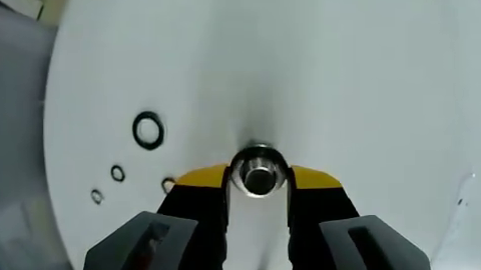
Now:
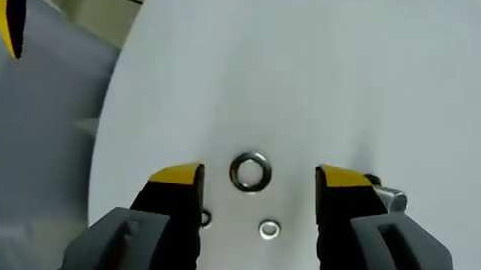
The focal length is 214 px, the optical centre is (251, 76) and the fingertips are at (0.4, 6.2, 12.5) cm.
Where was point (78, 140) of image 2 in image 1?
[36, 116]
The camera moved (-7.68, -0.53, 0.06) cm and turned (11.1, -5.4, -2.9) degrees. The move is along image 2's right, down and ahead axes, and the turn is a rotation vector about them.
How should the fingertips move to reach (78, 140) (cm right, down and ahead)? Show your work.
Same point in image 1: (36, 116)
Lens distortion: too large to triangulate
Estimated depth ≈ 17.8 cm
Right of the camera ≈ -19.9 cm
Down from the camera ≈ 7.4 cm
From the fingertips = (right, down, depth) - fingertips = (-19.9, 7.4, 17.8) - (0.4, 6.2, 12.5) = (-20.3, 1.2, 5.3) cm
Would the fingertips close on that exact spot? no
